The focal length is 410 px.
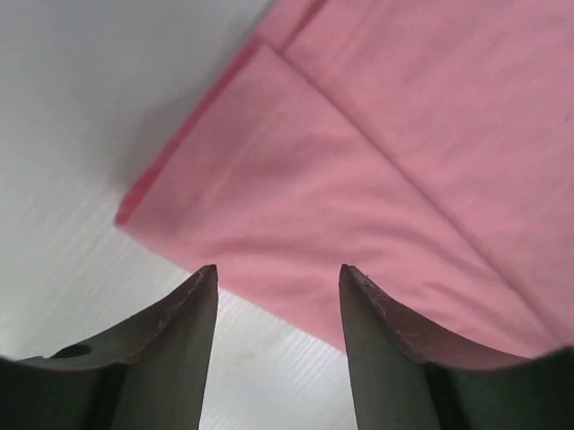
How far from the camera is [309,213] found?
0.193 metres

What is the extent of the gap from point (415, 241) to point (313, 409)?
0.128 metres

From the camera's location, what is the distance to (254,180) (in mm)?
180

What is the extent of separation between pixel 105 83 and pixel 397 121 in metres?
0.128

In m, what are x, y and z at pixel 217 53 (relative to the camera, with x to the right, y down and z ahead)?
(-0.028, -0.064, 0.158)

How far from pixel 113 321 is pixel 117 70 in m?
0.116

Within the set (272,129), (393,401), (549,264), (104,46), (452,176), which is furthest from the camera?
(549,264)

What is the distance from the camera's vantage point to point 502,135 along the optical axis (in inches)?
8.20

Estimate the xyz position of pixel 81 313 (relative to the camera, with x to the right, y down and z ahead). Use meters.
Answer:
(-0.098, 0.047, 0.183)

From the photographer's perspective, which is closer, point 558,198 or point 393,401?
point 393,401

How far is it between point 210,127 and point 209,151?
10 mm

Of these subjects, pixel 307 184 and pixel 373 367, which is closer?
pixel 373 367

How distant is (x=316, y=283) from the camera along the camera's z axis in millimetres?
210

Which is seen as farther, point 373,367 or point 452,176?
point 452,176

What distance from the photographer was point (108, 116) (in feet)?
0.509

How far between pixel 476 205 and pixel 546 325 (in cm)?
12.6

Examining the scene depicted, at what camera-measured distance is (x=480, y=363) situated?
0.060 meters

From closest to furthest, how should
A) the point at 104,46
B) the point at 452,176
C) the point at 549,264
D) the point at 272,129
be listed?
the point at 104,46 → the point at 272,129 → the point at 452,176 → the point at 549,264

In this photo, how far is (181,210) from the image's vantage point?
0.576 feet

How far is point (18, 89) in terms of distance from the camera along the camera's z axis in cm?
14.3

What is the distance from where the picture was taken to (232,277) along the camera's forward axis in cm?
19.5

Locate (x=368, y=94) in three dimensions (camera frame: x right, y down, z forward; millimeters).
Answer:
(37, -54, 180)

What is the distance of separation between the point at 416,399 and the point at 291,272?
0.464 ft
